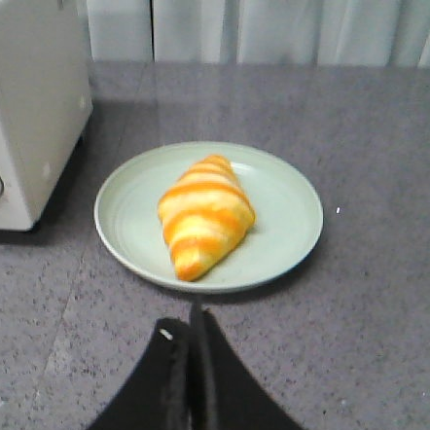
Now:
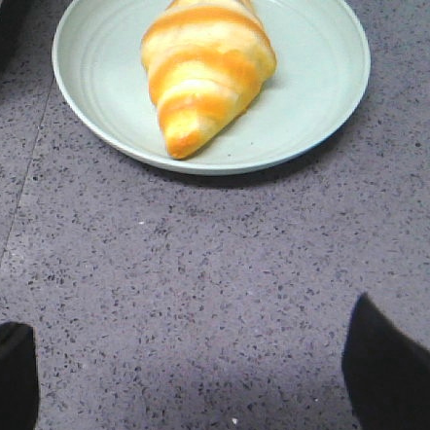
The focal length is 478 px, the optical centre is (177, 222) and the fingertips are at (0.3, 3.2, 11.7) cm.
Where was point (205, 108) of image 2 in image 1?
[204, 246]
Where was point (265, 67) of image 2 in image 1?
[246, 219]
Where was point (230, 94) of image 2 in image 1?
[221, 237]
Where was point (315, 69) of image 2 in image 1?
[285, 220]
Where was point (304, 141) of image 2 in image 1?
[279, 269]
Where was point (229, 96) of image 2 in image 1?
[221, 238]
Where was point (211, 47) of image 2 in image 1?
[207, 206]
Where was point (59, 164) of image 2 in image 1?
[94, 288]
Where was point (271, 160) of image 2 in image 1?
[255, 281]
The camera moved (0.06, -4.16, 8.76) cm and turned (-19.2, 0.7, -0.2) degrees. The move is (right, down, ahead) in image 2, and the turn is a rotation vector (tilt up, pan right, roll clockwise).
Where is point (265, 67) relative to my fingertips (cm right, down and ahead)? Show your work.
Match in image 1: (246, 219)
Lens distortion: small, but there's too little parallax to triangulate reliably
Depth ≈ 28.9 cm
Right of the camera = (x − centre x) × depth ÷ focal length = (265 − 177) × 28.9 ÷ 478 = 5.3 cm
Down from the camera = (y − centre y) × depth ÷ focal length = (67 − 222) × 28.9 ÷ 478 = -9.4 cm
From the fingertips = (right, down, depth) − fingertips = (5.3, -9.4, 28.9) − (0.3, 3.2, 11.7) = (5.0, -12.6, 17.2) cm
If I closed now, would that point be between the fingertips? no
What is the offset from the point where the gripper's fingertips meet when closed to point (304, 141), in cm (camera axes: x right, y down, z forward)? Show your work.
Match in image 1: (279, 269)
Lens distortion: small
Corrected for the turn = (279, 269) rotated by (19.2, -0.7, 0.2) degrees = (275, 107)
Parallax in y = 107 − 141 = -34 px
Pixels from centre = 107 − 222 = -115 px
Depth = (focal length × move down − pixels from centre × move ahead) ÷ parallax = (478 × (-4.16) − (-115) × 8.76) ÷ (-34) = (-1988.48 − (-1007.4)) ÷ (-34) = -981.08 ÷ (-34) = 28.9 cm
Right of the camera = (x − centre x) × depth ÷ focal length = (304 − 177) × 28.9 ÷ 478 = 7.7 cm
Down from the camera = (y − centre y) × depth ÷ focal length = (141 − 222) × 28.9 ÷ 478 = -4.9 cm
From the fingertips = (right, down, depth) − fingertips = (7.7, -4.9, 28.9) − (0.3, 3.2, 11.7) = (7.4, -8.1, 17.2) cm
If I closed now, would that point be between the fingertips? no
